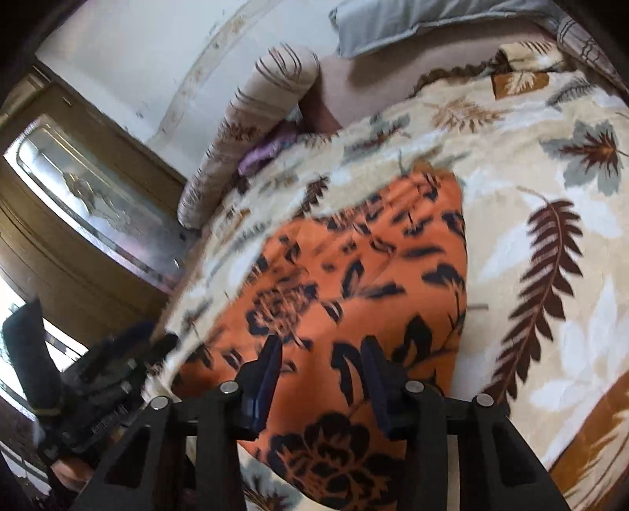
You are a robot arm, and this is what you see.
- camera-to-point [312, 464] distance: 99 mm.
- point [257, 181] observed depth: 668 mm.
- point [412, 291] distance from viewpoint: 142 mm.
